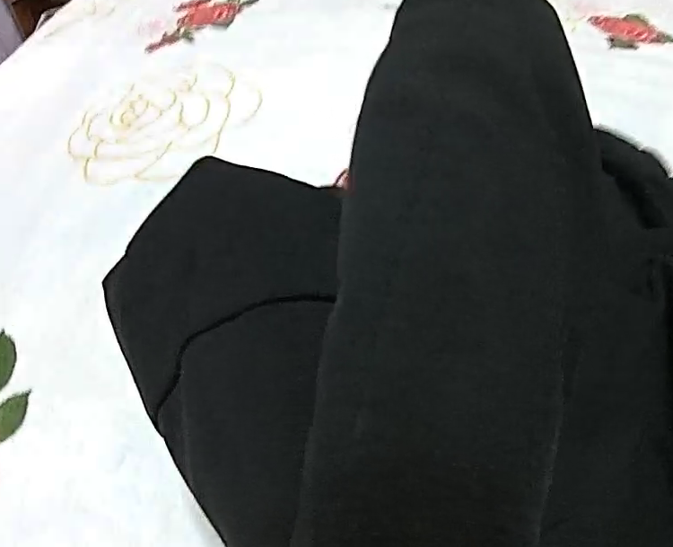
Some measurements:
Operator: Is the surface at (310,22) further away from the camera than the surface at (227,112)?
[A] Yes
[B] No
Robot: A
Operator: The surface at (587,44) and the surface at (64,339): which of them is farther from the lens?
[A] the surface at (587,44)
[B] the surface at (64,339)
Robot: A
Operator: Estimate depth: the surface at (52,181).
[A] 1046 mm
[B] 428 mm
[C] 669 mm
[D] 274 mm
Robot: B
Operator: depth from camera for the surface at (183,531)
[A] 226 mm
[B] 480 mm
[C] 1022 mm
[D] 106 mm
Robot: A
